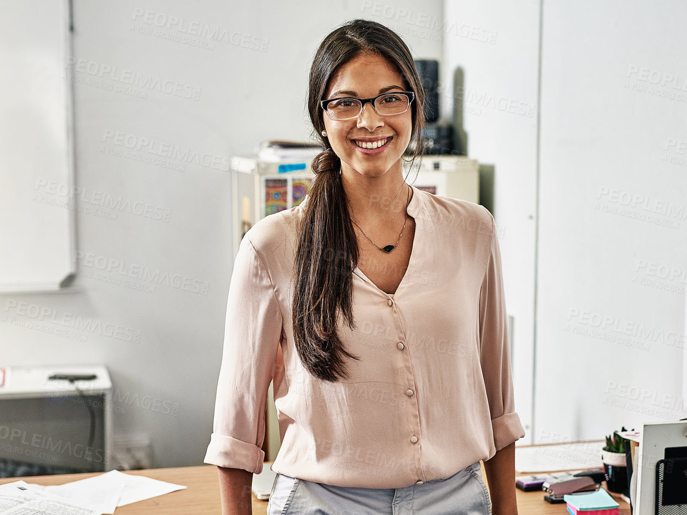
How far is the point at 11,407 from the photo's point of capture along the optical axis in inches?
130

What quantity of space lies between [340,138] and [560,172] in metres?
1.33

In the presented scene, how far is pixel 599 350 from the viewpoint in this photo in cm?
233

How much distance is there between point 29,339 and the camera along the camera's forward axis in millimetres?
3372

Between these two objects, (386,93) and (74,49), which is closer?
(386,93)

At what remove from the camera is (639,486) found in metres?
1.62

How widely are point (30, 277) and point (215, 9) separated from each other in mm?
1258

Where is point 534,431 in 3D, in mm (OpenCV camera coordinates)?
(610, 558, 2751)

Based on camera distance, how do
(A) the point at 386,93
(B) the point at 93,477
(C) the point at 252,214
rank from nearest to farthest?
(A) the point at 386,93, (B) the point at 93,477, (C) the point at 252,214

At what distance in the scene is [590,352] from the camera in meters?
2.38

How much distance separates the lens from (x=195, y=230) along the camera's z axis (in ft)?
11.4

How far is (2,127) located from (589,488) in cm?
251

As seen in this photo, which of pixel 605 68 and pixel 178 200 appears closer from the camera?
pixel 605 68

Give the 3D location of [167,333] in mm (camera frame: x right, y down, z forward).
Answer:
(-705, 303, 3497)

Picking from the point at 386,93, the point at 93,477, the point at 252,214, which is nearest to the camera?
the point at 386,93

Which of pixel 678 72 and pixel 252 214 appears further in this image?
pixel 252 214

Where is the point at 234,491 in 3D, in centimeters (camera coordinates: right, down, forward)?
(-18, 38, 141)

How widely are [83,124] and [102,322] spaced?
2.52 ft

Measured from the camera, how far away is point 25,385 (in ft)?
10.4

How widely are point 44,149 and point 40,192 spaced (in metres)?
0.16

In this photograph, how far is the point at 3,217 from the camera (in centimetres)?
331

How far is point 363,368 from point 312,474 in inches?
7.1

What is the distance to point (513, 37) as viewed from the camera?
2.88m
